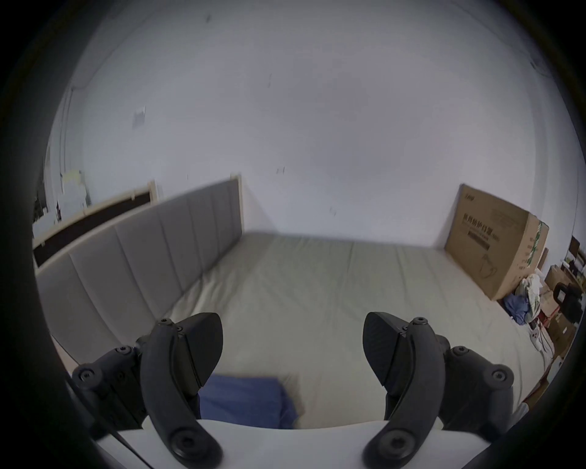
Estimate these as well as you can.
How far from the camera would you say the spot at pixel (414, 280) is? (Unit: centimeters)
around 68.3 cm

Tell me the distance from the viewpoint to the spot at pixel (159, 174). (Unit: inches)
around 43.6 in

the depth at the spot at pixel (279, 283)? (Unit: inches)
around 27.3 in

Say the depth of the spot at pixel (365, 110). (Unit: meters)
around 0.769 m

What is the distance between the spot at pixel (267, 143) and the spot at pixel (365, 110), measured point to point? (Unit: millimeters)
around 621 mm

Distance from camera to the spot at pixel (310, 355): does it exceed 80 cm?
no

